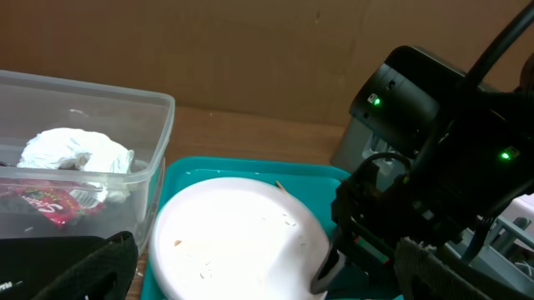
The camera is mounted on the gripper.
Q1. In the direction the fingers point, how far is the teal tray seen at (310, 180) ahead of the jaws?
A1. 12.0 inches.

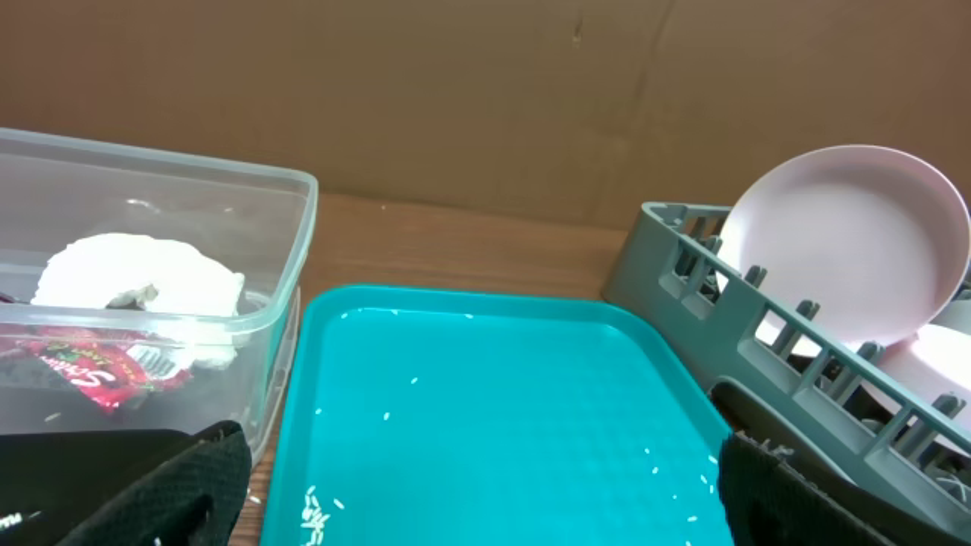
Q2. In the direction the fingers point, how far is the teal tray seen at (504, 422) ahead of the jaws?
A2. 7.1 inches.

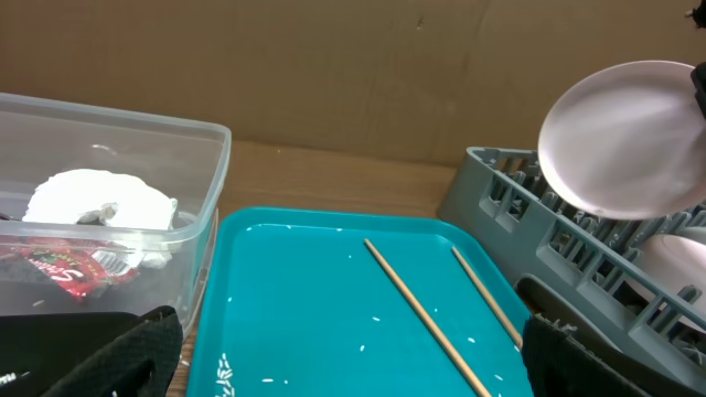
Q3. In the direction the fingers point, how far is the teal tray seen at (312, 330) ahead of the jaws?
A3. 5.7 inches.

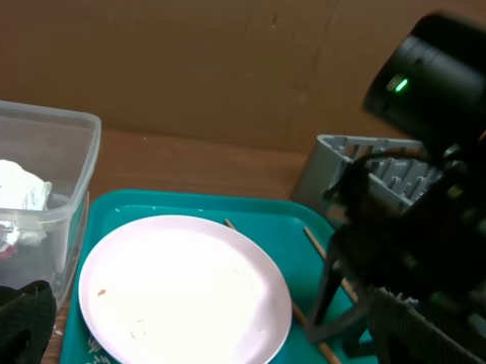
Q4. In the direction the fingers point, how far is the teal tray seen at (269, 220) ahead of the jaws?
A4. 11.9 inches.

